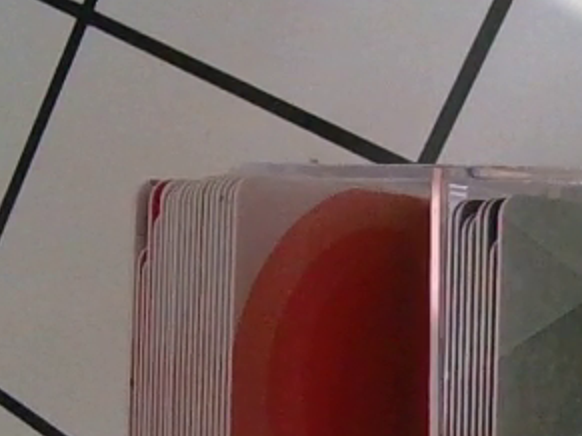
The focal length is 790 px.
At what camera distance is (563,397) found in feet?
0.310

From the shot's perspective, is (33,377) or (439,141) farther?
(33,377)

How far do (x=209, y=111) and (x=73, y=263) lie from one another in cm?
5.3

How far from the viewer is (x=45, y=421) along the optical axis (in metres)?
0.211

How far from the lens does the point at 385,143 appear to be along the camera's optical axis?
175 mm

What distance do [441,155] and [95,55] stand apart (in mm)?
95

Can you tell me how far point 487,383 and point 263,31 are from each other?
12.1 centimetres

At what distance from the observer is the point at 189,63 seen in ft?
0.651

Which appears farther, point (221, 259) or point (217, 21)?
point (217, 21)

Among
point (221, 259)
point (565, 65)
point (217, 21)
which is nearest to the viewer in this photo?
point (221, 259)

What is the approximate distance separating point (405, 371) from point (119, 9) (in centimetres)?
14.3

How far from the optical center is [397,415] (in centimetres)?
9.8

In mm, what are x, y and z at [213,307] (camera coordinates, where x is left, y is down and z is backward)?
(9, 11, -96)

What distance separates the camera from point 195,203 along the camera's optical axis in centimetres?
9.9

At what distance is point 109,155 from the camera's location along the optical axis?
207 millimetres

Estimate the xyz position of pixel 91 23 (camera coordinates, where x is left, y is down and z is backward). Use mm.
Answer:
(50, -49, -212)

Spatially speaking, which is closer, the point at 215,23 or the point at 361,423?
the point at 361,423

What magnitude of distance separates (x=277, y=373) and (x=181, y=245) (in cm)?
1.9

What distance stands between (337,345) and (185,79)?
11.7 centimetres

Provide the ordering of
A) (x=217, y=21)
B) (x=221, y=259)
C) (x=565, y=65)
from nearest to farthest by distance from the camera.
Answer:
(x=221, y=259) < (x=565, y=65) < (x=217, y=21)

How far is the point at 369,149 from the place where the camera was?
17.6 cm

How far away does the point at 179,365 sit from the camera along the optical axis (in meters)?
0.098

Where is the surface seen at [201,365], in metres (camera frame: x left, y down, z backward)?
(0.010, 0.018, -0.096)
